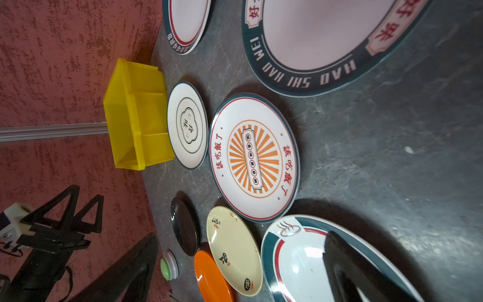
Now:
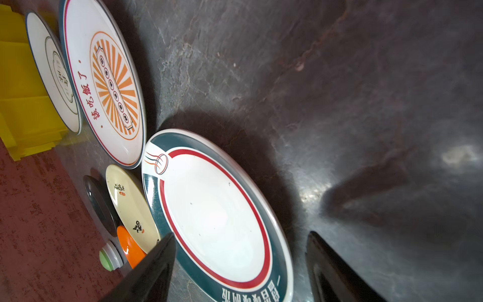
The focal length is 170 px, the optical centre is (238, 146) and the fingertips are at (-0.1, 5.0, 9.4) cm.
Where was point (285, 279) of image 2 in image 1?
out of view
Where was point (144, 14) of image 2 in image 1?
[312, 129]
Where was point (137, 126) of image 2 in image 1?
[268, 192]
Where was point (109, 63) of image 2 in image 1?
[257, 142]
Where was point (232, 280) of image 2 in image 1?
out of view
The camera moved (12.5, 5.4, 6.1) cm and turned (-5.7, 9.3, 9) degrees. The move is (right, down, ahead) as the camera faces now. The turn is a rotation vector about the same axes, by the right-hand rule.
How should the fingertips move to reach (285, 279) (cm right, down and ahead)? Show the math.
In image 1: out of view, so can't triangulate
Estimated depth: about 11.3 cm
Right of the camera: about 3.1 cm
Down from the camera: about 8.3 cm
From the fingertips = (right, down, depth) - fingertips = (3.1, 8.3, 11.3) - (-0.1, 5.0, 9.4) = (3.2, 3.3, 1.9) cm
Between the fingers? no
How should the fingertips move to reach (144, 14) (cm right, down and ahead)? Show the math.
In image 1: (312, 129)
Lens distortion: small
With the camera's turn undone = (312, 129) rotated by (5.7, -9.3, -9) degrees = (278, 104)
Disparity in x = 278 - 144 = 134 px
Pixels from centre = 278 - 238 = 40 px
Depth = (focal length * move right - pixels from centre * move ahead) / disparity = (170 * 12.5 - 40 * 6.1) / 134 = (2125 - 244) / 134 = 1881 / 134 = 14.0 cm
Right of the camera: about -7.8 cm
Down from the camera: about -10.3 cm
From the fingertips = (right, down, depth) - fingertips = (-7.8, -10.3, 14.0) - (-0.1, 5.0, 9.4) = (-7.7, -15.3, 4.6) cm
Between the fingers? no
